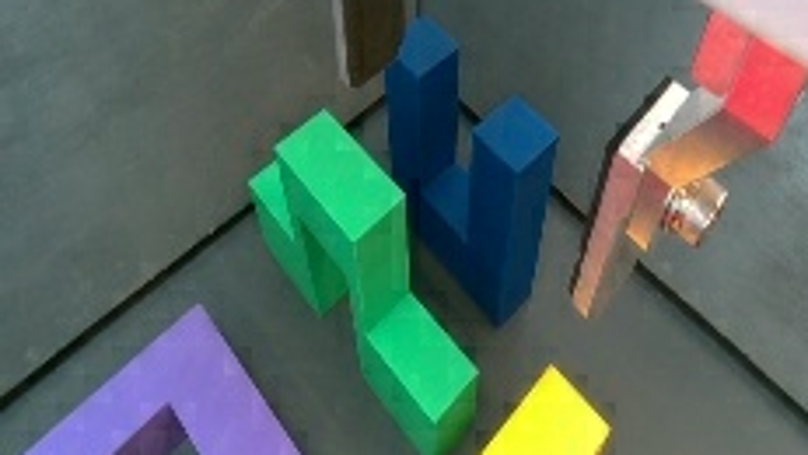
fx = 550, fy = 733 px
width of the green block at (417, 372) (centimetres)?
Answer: 4 cm.
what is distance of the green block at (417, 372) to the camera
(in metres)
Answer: 0.26 m.
